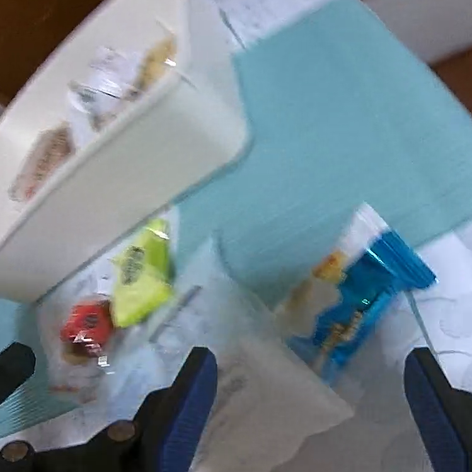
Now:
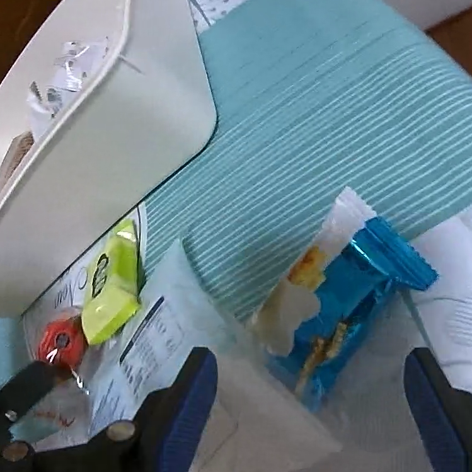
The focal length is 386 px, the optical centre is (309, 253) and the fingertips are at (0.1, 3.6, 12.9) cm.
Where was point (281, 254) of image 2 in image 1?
[307, 254]
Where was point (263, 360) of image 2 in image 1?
[287, 340]
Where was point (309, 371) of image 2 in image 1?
[327, 350]
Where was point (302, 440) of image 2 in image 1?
[317, 408]
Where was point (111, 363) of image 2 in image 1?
[140, 344]
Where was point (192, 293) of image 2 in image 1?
[225, 284]
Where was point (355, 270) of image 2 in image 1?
[370, 270]
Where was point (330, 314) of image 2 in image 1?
[348, 305]
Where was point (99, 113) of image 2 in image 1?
[149, 123]
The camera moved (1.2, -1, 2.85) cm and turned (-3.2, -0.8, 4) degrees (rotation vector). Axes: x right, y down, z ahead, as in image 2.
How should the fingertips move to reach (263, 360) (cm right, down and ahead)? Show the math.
In image 1: (287, 340)
Lens distortion: small
With the camera's turn undone = (287, 340) rotated by (3.2, 0.8, -4) degrees = (298, 319)
Parallax in y = 319 − 360 = -41 px
Pixels from centre = 319 − 253 = 66 px
Depth = (focal length × move down − pixels from centre × move ahead) / parallax = (386 × (-1) − 66 × 2.85) / (-41) = (-386 − 188.1) / (-41) = -574.1 / (-41) = 14.0 cm
Right of the camera = (x − centre x) × depth / focal length = (263 − 309) × 14.0 / 386 = -1.7 cm
Down from the camera = (y − centre y) × depth / focal length = (360 − 253) × 14.0 / 386 = 3.9 cm
From the fingertips = (right, down, depth) − fingertips = (-1.7, 3.9, 14.0) − (0.1, 3.6, 12.9) = (-1.8, 0.3, 1.1) cm
Would the fingertips close on that exact spot? maybe
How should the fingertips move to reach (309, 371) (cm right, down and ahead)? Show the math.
In image 1: (327, 350)
Lens distortion: small
With the camera's turn undone = (327, 350) rotated by (3.2, 0.8, -4) degrees = (338, 326)
Parallax in y = 326 − 371 = -45 px
Pixels from centre = 326 − 253 = 73 px
Depth = (focal length × move down − pixels from centre × move ahead) / parallax = (386 × (-1) − 73 × 2.85) / (-45) = (-386 − 208.05) / (-45) = -594.05 / (-45) = 13.2 cm
Right of the camera ≈ 0.0 cm
Down from the camera ≈ 4.2 cm
From the fingertips = (right, down, depth) − fingertips = (0.0, 4.2, 13.2) − (0.1, 3.6, 12.9) = (-0.1, 0.6, 0.3) cm
Would the fingertips close on that exact spot? yes
